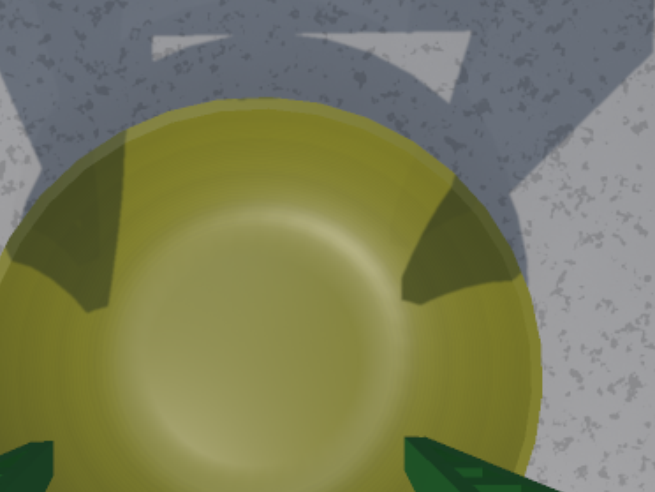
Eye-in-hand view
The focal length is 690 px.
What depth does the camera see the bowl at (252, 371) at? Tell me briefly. Around 20.5 centimetres.
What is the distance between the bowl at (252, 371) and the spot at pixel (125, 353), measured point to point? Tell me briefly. Looks like 3.8 centimetres.
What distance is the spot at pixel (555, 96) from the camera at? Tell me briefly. Maybe 21.7 centimetres.
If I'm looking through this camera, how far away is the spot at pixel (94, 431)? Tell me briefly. 19.5 centimetres or so.
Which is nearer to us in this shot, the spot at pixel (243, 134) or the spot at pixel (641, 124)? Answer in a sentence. The spot at pixel (243, 134) is nearer the lens.
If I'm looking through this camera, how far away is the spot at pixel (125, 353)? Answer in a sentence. The spot at pixel (125, 353) sits about 19.9 centimetres away.
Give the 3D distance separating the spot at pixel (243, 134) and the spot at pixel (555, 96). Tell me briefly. About 9.7 centimetres apart.
